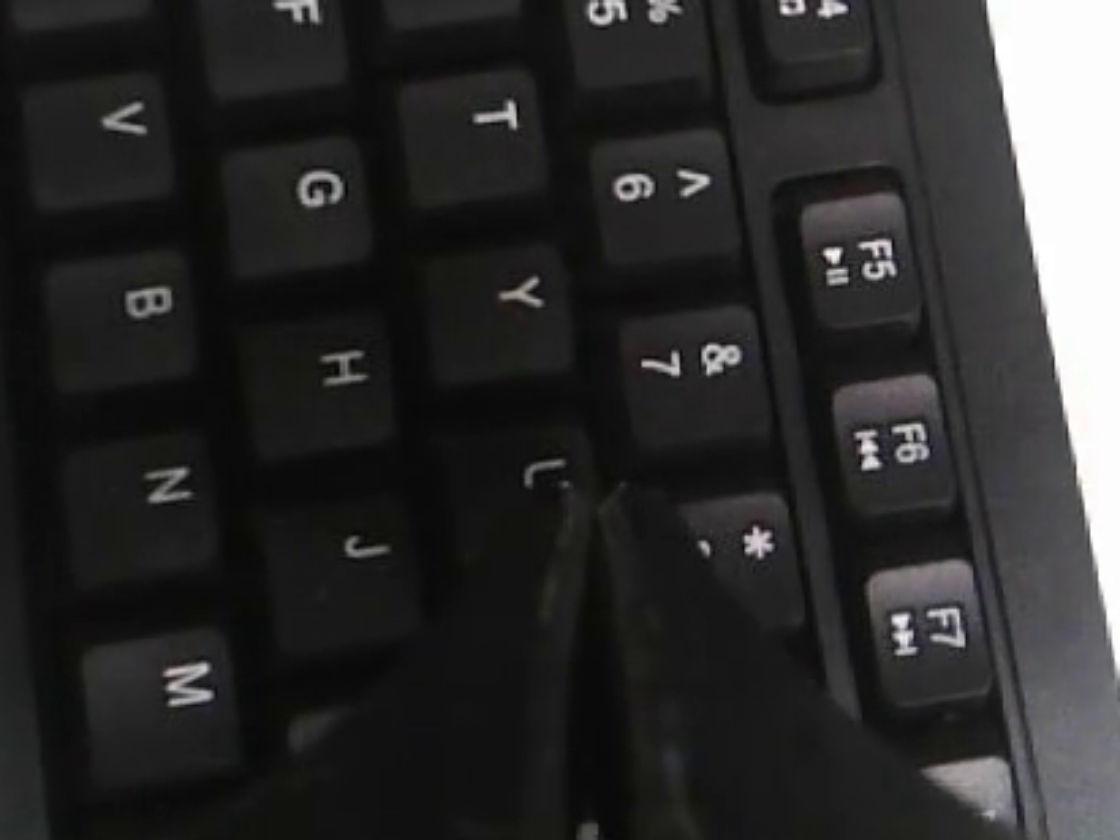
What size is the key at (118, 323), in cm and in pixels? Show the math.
Physical size ≈ 1.4 cm
Edges: (53, 331), (193, 315)
Apparent size = √((193 - 53)² + (331 - 315)²) = 141 px
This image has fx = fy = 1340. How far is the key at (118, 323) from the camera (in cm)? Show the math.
Distance from the camera = focal length · physical size / apparent size = 1340 · 1.4 / 141 = 13.3 cm
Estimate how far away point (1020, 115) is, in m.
0.160
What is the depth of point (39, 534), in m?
0.132
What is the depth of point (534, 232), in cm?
13.8
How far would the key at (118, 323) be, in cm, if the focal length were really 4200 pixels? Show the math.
Distance from the camera = focal length · physical size / apparent size = 4200 · 1.4 / 141 = 41.7 cm
